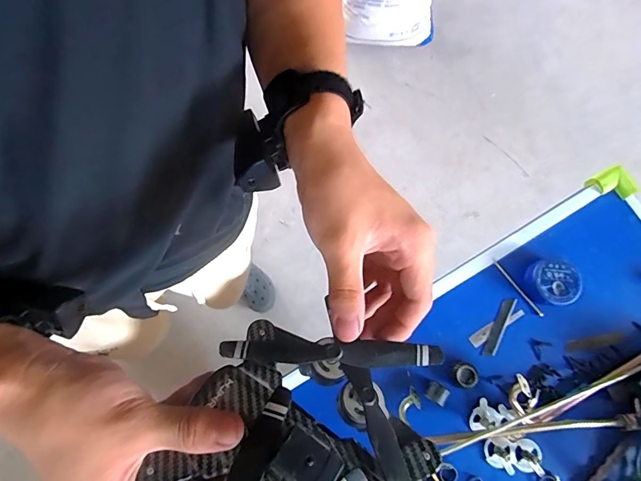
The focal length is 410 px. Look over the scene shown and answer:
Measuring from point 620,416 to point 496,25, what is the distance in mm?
1652

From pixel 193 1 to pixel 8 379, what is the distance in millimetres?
231

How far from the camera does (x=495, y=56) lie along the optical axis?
5.561ft

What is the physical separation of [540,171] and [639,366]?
1.056 m

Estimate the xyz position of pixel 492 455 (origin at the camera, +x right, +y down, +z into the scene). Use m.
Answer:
(0.249, 0.313, 0.598)

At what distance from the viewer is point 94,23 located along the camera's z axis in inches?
7.53

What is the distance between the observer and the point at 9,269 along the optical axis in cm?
28.5

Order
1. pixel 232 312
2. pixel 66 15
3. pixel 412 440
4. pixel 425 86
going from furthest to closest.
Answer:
pixel 425 86, pixel 232 312, pixel 412 440, pixel 66 15

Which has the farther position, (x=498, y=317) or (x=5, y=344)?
(x=498, y=317)

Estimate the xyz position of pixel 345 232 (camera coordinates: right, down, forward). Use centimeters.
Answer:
(1.4, -0.5, 24.1)

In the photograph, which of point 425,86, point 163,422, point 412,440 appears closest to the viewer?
point 163,422

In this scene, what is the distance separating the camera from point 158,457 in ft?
0.735

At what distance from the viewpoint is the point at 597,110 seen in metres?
1.677

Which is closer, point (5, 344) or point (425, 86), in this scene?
point (5, 344)

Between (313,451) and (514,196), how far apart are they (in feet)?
4.877

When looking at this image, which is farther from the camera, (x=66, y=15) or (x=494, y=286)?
(x=494, y=286)

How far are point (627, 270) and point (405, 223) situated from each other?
0.620 metres

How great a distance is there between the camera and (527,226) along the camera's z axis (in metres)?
0.681

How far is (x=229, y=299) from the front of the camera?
3.045ft

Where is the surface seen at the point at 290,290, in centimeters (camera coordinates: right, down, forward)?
(-10.2, 16.8, 135.9)

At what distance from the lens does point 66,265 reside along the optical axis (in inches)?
11.82

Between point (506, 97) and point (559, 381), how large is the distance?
4.218 ft

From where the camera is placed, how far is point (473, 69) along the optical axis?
65.21 inches
